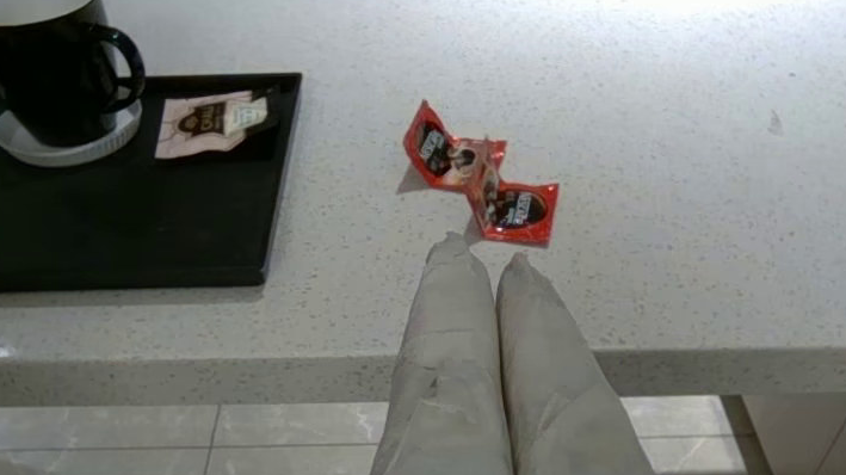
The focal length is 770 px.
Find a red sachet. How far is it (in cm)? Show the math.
Position in the image: (511, 204)
Opposite edges: (466, 197), (553, 212)
Span in pixels = sqrt((553 - 466)**2 + (212 - 197)**2) = 88 px
Actual span ~ 5.6 cm
Distance from the camera = focal length * actual span / span in pixels = 770 * 5.6 / 88 = 49.0 cm
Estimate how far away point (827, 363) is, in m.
0.413
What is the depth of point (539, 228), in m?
0.473
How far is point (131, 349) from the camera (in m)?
0.413
